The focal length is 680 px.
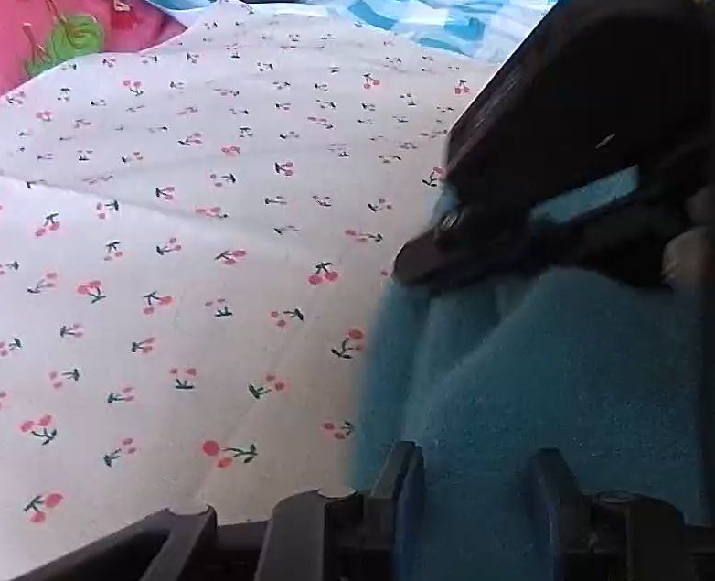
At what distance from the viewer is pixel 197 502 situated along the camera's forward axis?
0.20 meters

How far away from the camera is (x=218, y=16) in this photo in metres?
0.64

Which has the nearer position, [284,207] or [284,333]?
[284,333]

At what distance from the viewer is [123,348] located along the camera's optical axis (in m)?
0.27

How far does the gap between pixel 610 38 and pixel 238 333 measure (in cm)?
18.4

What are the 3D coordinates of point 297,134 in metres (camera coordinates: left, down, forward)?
(0.041, -0.102, 0.442)

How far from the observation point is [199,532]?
9.0cm

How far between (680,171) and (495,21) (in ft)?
2.13

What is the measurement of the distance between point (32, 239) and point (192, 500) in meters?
0.20

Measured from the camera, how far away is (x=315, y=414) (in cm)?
23.7

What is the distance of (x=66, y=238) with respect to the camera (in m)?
0.33

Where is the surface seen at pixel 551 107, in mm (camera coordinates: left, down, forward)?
(-46, -45, 156)

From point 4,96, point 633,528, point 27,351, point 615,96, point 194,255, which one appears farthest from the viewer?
point 4,96

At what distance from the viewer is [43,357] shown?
265 millimetres

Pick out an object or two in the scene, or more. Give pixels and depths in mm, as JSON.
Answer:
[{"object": "cherry-print sheet", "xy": [105, 263], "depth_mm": 316}]

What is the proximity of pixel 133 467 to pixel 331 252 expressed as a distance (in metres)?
0.14

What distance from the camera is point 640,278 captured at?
20.7 cm

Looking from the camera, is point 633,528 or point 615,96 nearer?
point 633,528
